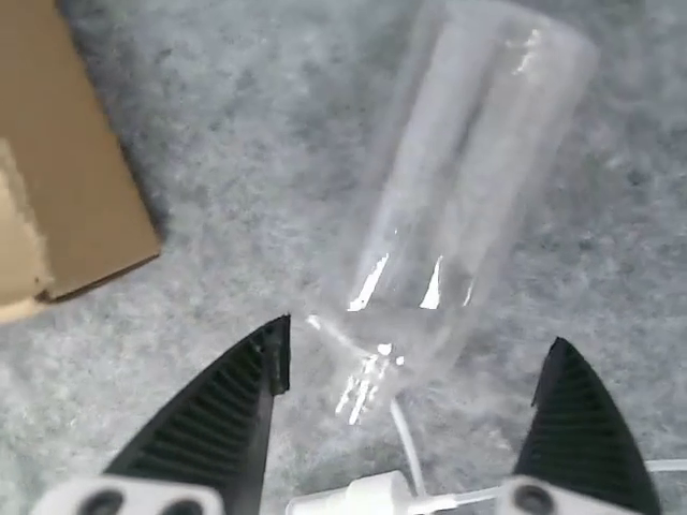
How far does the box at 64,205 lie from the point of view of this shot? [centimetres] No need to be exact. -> 13 centimetres
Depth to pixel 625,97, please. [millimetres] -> 137 millimetres
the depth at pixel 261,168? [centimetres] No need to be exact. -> 16 centimetres
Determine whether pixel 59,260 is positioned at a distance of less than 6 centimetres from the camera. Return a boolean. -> False
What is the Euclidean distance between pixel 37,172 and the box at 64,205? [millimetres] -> 11 millimetres
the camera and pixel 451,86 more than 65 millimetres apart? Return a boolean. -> True
